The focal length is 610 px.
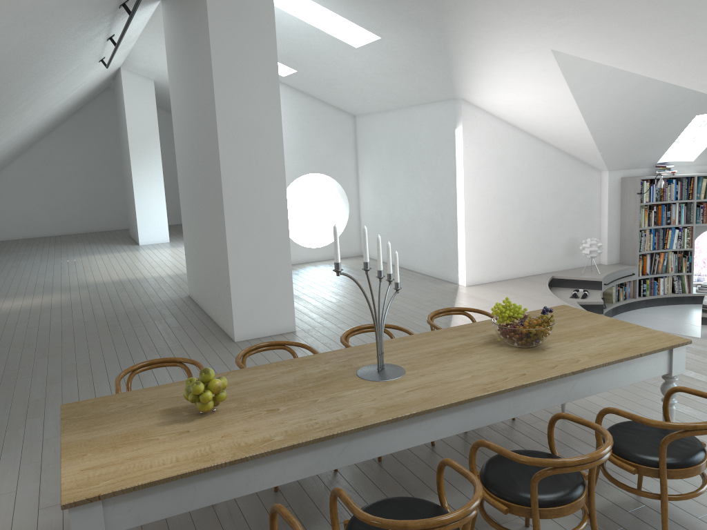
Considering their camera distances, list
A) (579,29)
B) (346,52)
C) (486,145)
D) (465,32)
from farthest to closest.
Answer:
(486,145), (346,52), (465,32), (579,29)

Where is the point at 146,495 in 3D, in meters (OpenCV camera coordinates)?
(-0.79, 0.95, 2.34)

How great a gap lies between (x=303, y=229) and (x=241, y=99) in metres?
9.80

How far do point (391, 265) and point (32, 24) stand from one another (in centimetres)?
318

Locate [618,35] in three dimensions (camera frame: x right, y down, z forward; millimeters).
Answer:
(2285, -1818, 5268)

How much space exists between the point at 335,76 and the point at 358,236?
3410 millimetres

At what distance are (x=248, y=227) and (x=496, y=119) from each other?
4.05m

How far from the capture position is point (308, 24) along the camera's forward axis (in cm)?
743

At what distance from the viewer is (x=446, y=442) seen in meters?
4.15

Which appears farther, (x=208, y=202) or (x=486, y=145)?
(x=486, y=145)

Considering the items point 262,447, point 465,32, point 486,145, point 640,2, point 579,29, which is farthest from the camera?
point 486,145

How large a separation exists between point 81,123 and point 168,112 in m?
2.43

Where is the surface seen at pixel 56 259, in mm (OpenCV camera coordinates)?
(-6392, 269, 13161)

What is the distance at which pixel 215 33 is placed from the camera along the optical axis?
6170 millimetres

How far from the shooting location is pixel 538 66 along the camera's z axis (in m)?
6.45

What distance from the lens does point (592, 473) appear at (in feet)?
8.94

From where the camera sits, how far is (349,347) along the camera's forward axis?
375cm

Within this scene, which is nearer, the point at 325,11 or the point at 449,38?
the point at 449,38

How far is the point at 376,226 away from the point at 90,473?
882 cm

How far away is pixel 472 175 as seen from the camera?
8.53 metres

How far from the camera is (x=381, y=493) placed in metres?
3.58

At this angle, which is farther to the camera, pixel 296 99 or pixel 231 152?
pixel 296 99

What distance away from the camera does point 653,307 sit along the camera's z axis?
9.65 m
